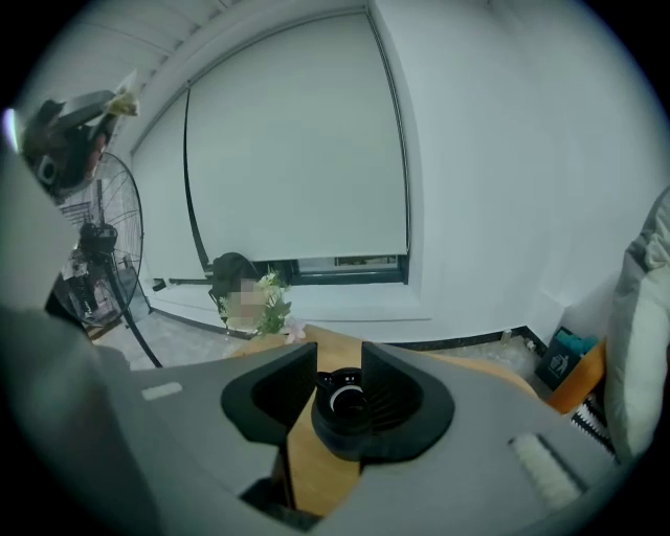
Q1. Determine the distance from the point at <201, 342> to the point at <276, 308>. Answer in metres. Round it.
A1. 1.79

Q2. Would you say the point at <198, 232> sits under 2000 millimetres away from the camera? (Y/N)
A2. Y

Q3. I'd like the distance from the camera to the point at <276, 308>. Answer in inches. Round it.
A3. 15

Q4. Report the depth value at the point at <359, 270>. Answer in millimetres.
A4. 1243

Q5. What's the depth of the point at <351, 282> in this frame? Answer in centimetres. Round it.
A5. 116

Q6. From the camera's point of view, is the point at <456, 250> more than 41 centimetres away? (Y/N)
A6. Y

